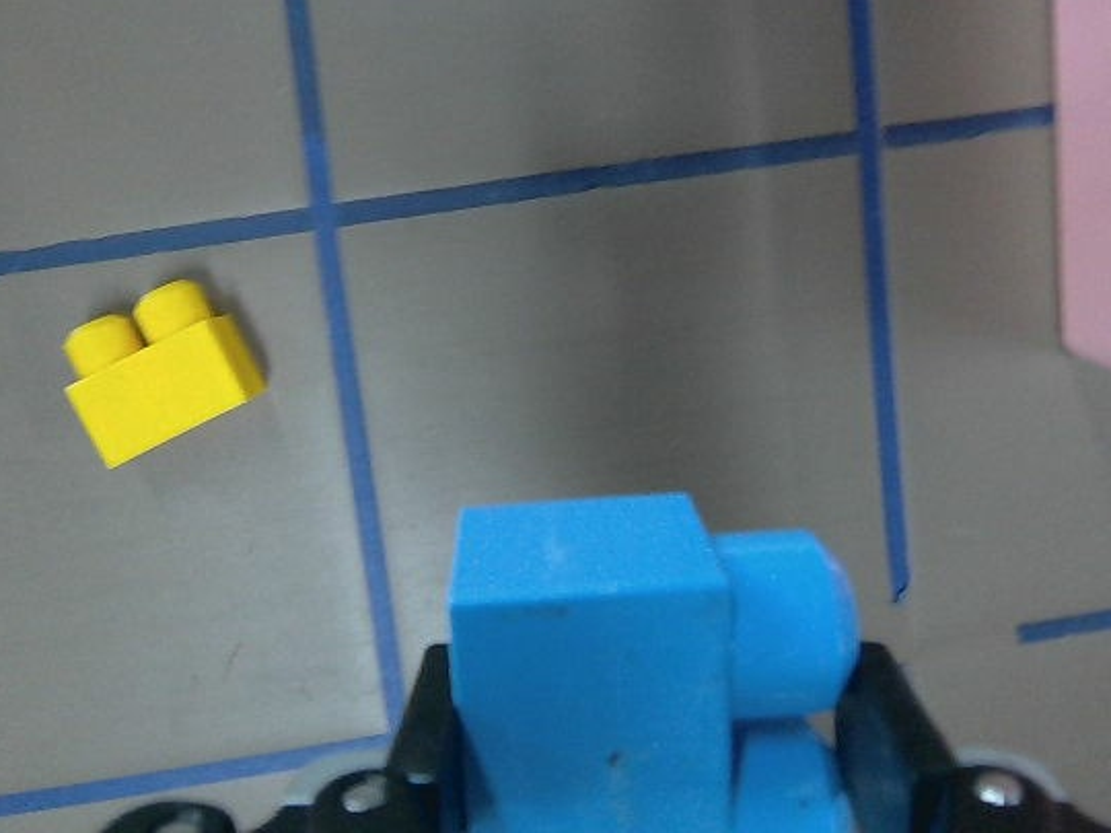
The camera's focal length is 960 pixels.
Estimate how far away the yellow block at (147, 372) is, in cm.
37.8
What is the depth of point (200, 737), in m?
0.459
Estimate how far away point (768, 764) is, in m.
0.145
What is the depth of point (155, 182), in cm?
40.0
